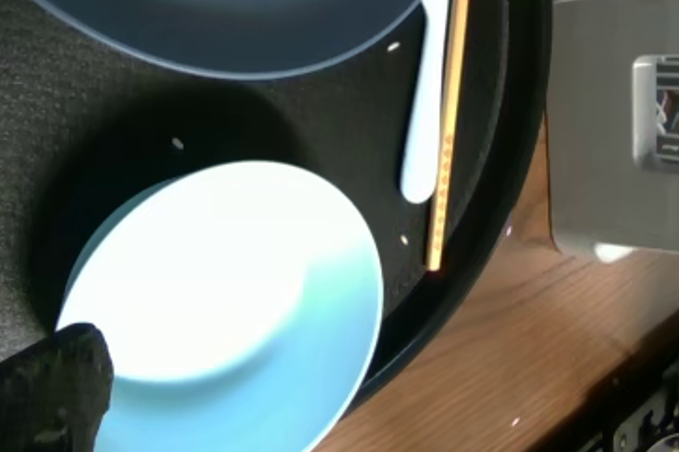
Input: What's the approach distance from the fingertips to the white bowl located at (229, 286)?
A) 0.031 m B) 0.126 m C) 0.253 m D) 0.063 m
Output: B) 0.126 m
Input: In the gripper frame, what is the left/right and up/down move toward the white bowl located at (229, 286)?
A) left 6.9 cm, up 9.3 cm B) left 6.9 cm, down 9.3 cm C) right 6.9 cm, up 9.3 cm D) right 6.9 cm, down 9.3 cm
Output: B) left 6.9 cm, down 9.3 cm
